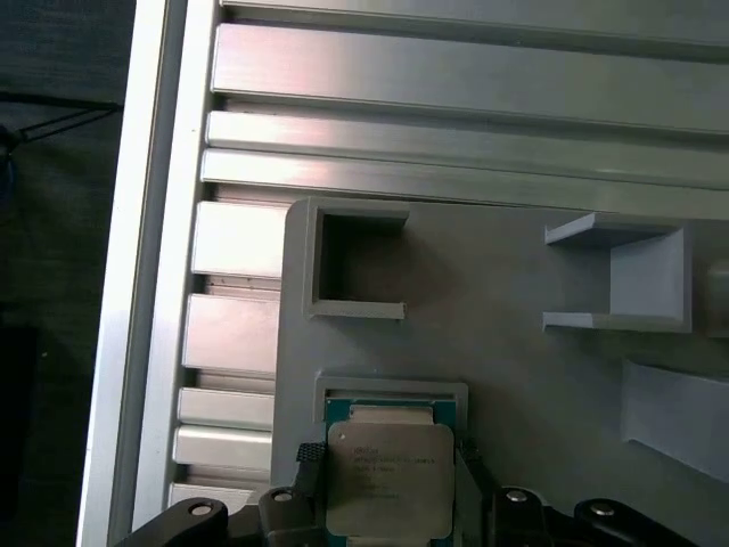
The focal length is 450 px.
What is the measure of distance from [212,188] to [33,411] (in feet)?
3.74

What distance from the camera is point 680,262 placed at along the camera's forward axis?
14.6cm

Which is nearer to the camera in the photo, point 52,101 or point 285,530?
point 285,530

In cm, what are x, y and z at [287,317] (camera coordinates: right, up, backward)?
(-3.0, -1.6, -18.5)

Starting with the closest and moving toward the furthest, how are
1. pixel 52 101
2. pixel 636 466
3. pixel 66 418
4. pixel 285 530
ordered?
pixel 285 530
pixel 636 466
pixel 52 101
pixel 66 418

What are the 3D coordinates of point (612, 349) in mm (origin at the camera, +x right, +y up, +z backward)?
(102, -29, -184)

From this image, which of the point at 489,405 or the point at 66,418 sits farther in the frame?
the point at 66,418

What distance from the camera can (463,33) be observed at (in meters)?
0.20

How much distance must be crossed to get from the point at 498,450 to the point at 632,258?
9.1 centimetres

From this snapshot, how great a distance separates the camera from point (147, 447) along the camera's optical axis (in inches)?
7.45

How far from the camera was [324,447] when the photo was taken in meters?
0.15

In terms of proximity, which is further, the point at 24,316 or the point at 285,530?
the point at 24,316

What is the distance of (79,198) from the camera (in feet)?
3.53

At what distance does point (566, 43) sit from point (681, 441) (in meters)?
0.17

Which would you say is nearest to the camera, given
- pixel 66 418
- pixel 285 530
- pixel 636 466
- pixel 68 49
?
pixel 285 530

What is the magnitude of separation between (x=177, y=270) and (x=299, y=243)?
0.06 metres

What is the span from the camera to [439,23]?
0.654 ft

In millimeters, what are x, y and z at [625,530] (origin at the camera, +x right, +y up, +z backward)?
(57, -54, -96)

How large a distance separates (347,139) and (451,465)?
136 mm

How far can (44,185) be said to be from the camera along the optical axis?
1.08m

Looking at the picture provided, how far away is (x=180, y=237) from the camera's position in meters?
0.19

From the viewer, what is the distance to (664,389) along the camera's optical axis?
16.2 cm

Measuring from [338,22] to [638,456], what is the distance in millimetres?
224
